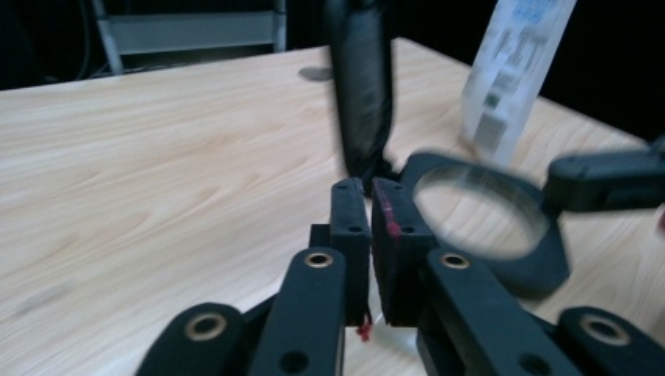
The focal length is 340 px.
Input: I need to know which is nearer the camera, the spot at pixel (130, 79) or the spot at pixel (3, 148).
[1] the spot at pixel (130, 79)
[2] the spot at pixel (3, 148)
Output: 2
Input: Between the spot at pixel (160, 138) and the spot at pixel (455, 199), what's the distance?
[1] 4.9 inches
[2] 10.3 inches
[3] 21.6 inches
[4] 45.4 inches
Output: 2
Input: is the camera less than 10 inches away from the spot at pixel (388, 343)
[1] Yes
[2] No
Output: 1
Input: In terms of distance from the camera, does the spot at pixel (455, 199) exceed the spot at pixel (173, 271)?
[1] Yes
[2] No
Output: 1
